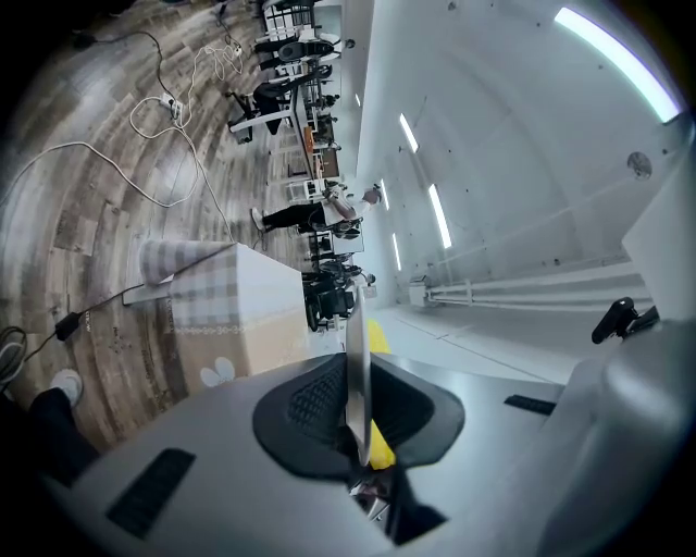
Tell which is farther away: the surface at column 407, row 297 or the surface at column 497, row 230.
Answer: surface at column 407, row 297
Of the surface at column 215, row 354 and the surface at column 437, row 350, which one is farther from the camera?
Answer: surface at column 437, row 350
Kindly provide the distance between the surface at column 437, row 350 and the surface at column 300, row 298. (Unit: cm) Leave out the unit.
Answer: 160
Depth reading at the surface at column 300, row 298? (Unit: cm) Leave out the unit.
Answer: 87
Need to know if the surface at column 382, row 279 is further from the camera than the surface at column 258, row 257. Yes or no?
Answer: Yes
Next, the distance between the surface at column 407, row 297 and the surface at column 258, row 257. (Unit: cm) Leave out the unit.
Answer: 524
